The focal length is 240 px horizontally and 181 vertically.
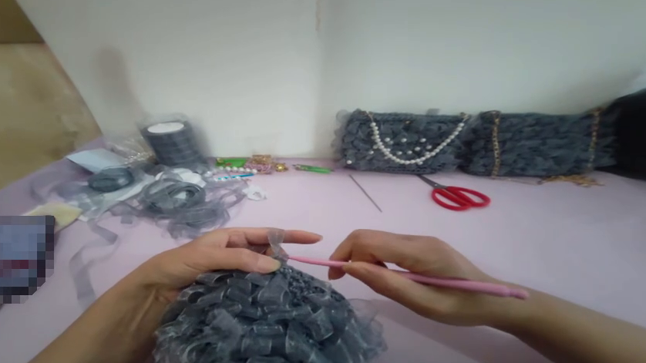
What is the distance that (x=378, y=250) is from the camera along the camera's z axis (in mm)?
156

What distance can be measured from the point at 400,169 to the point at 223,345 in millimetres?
506

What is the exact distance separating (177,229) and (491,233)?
44.9 centimetres

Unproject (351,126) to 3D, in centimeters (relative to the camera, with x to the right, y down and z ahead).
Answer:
(4.5, -12.9, 49.3)

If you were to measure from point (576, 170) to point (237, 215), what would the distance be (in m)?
0.63

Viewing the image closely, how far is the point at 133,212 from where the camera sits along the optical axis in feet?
1.17

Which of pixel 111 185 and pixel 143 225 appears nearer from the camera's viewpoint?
pixel 143 225

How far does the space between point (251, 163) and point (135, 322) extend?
1.422 ft

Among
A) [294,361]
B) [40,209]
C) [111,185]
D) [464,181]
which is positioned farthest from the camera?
[464,181]

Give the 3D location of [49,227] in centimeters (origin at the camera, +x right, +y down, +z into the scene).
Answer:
(-44.0, 9.2, 29.6)

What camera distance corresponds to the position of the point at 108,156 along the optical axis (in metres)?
0.47

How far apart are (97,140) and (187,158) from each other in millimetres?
239

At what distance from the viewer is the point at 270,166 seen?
52.1cm

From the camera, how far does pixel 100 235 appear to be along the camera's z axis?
0.973 ft

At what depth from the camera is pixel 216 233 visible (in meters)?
0.19

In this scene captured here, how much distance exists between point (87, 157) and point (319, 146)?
500 mm

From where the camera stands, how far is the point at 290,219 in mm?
383

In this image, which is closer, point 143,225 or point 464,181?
point 143,225

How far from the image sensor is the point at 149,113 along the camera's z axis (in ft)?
1.51

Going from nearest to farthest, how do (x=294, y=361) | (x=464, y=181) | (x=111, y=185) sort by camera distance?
(x=294, y=361) < (x=111, y=185) < (x=464, y=181)

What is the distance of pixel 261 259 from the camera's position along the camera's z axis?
166 millimetres

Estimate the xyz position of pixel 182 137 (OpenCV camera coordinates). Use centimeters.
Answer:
(-27.6, -11.7, 45.4)
